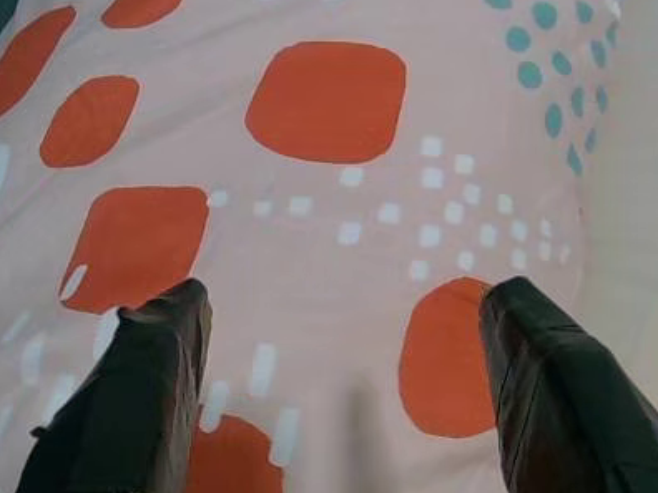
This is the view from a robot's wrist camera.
How far does the camera sit from the spot at pixel x=230, y=432? In inches, please.
The distance between the camera and the spot at pixel x=230, y=432 comes out to 7.7 in.
Does the spot at pixel x=314, y=326 fall at a range of less than 4 in from the camera?
no
The spot at pixel x=188, y=402 and the spot at pixel x=353, y=37: which one is nearer to the camera?
Of the spot at pixel x=188, y=402 and the spot at pixel x=353, y=37, the lower depth value goes to the spot at pixel x=188, y=402.
How far apart are the spot at pixel x=314, y=326 and the spot at pixel x=230, y=432 in real space, point to point? In inches, please.
Measured point to point, the spot at pixel x=314, y=326 and the spot at pixel x=230, y=432 are 1.6 in apart.
Find the distance between the spot at pixel x=550, y=151 and the camera. In inches, please.
Relative to the camera, the spot at pixel x=550, y=151 sits at a depth of 10.8 in.
How far into the scene is the spot at pixel x=223, y=14, counting from the camera? In inches, please.
In camera coordinates, the spot at pixel x=223, y=14 has a depth of 10.7 in.
What is the distance between the spot at pixel x=296, y=203 and the spot at pixel x=188, y=402, measured point to point? In inches, please.
Between the spot at pixel x=296, y=203 and the spot at pixel x=188, y=402, the distance is 5.5 in.
How far from the camera would you say the spot at pixel x=296, y=203 is? In inches, please.
From where the picture was taken, the spot at pixel x=296, y=203 is about 8.9 in away.
